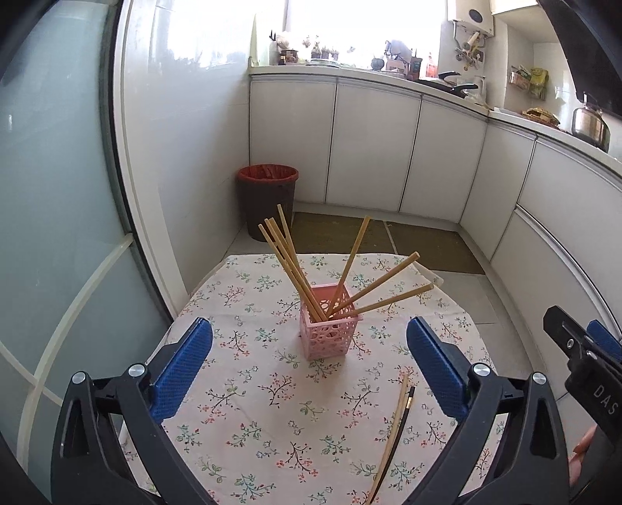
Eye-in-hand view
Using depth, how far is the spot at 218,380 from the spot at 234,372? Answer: 3.0 centimeters
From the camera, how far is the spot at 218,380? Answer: 31.1 centimeters
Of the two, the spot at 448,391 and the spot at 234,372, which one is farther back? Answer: the spot at 234,372
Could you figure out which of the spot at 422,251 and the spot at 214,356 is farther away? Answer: the spot at 422,251
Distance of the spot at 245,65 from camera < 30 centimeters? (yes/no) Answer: no
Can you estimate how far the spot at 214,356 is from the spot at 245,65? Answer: 109.1 centimeters
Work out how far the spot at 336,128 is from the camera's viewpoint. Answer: 100.1 centimeters
